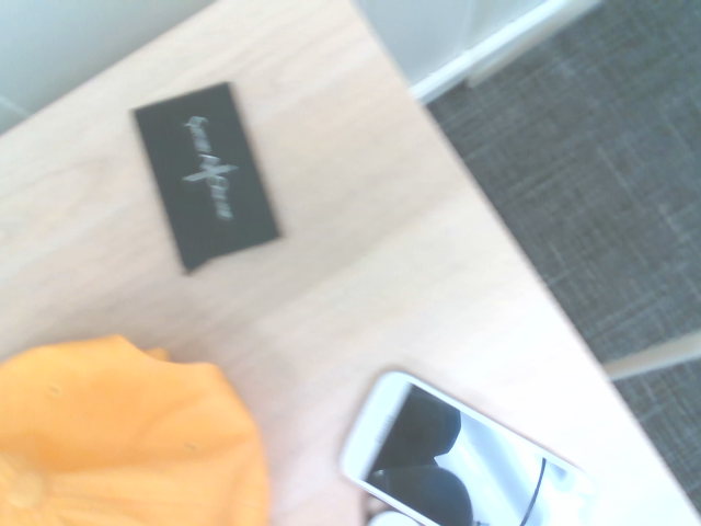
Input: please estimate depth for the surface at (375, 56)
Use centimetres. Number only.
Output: 40.8
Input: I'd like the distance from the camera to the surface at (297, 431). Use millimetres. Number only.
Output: 384
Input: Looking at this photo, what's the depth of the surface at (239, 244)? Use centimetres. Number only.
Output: 39.5
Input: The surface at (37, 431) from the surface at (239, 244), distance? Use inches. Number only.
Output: 5.9
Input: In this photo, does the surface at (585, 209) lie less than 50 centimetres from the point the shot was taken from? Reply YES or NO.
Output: NO
